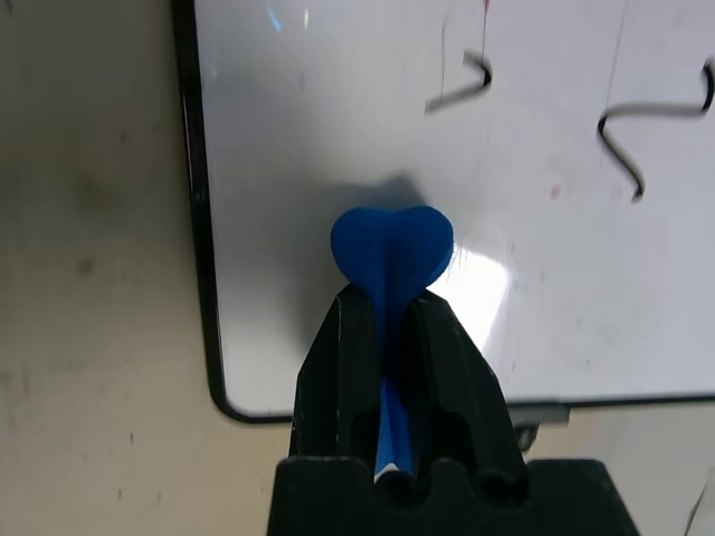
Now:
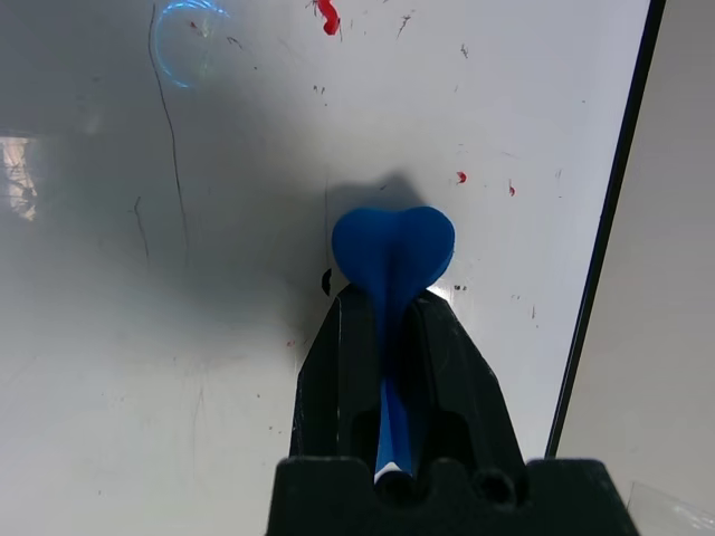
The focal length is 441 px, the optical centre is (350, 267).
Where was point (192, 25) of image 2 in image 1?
out of view
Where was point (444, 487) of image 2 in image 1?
on the gripper
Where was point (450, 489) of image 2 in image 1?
on the gripper
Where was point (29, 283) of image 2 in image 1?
[293, 109]
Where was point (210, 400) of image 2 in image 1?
hidden
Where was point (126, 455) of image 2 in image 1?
hidden
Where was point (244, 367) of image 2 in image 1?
[480, 222]
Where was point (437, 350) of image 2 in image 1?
on the gripper
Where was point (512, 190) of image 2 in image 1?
out of view
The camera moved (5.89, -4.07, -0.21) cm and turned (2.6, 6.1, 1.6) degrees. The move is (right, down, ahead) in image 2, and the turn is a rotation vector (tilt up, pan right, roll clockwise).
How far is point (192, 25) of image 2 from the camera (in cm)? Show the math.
Match in image 1: out of view, so can't triangulate
Depth ≈ 11.0 cm
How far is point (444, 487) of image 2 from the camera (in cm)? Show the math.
Match in image 1: it moves with the camera, so can't triangulate
Depth ≈ 6.2 cm
